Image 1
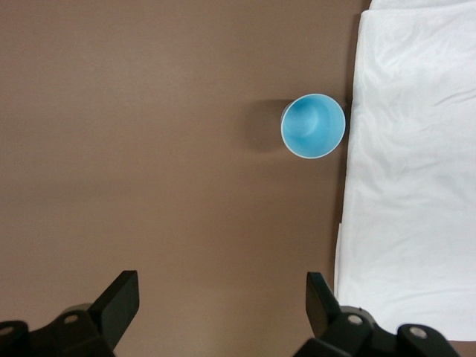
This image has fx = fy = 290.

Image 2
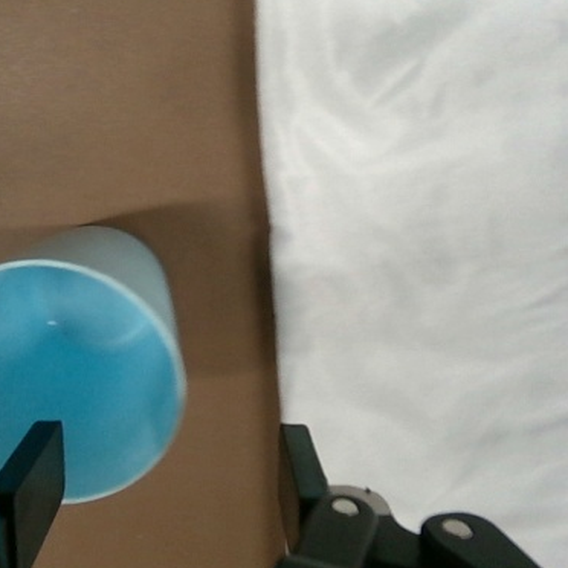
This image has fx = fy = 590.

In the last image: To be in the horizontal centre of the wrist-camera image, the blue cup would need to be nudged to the right.
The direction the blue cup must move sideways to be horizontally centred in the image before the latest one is left.
